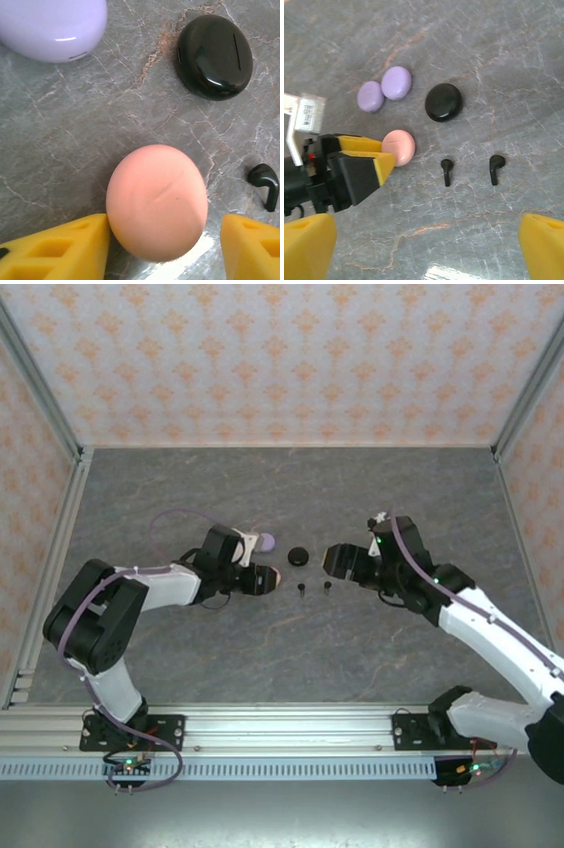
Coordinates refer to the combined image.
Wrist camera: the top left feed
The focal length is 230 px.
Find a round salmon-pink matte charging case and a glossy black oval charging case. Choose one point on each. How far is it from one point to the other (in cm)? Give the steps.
Round salmon-pink matte charging case: at (156, 201), depth ≈ 9.3 cm
Glossy black oval charging case: at (214, 56), depth ≈ 12.2 cm
Offset in the image plane ≈ 7.6 cm
Depth offset = 12.2 − 9.3 = 2.9 cm
Straight-line distance = √(offset in the image plane² + depth offset²) = √(7.6² + 2.9²) = 8.1 cm
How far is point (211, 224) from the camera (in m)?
0.129
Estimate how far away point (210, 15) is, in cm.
12.8
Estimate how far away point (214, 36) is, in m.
0.124
